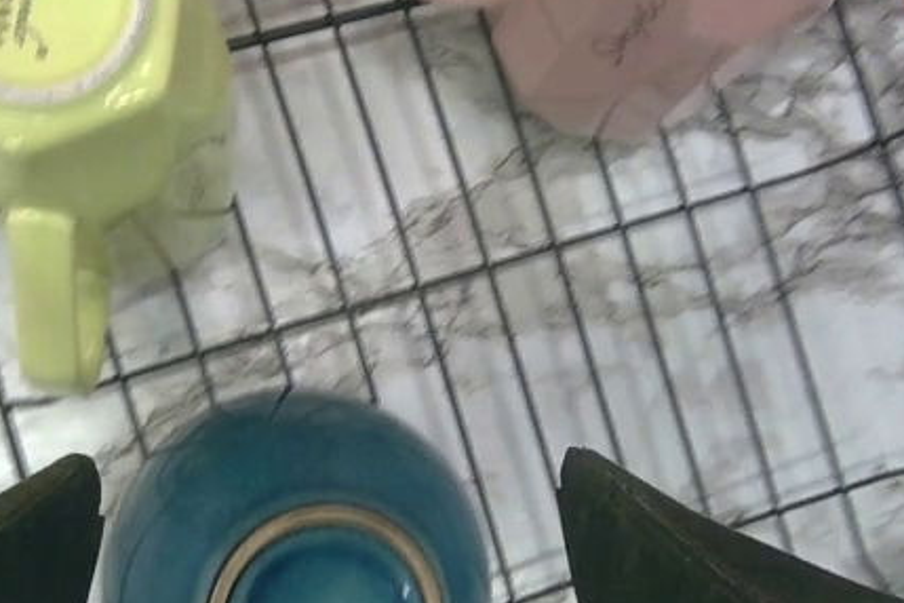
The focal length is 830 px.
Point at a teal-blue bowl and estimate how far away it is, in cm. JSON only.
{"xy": [298, 591], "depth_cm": 20.5}
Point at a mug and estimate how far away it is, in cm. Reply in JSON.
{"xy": [53, 53], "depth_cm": 16.3}
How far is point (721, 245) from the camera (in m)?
0.33
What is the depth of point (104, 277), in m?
0.21
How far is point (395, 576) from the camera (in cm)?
20.7
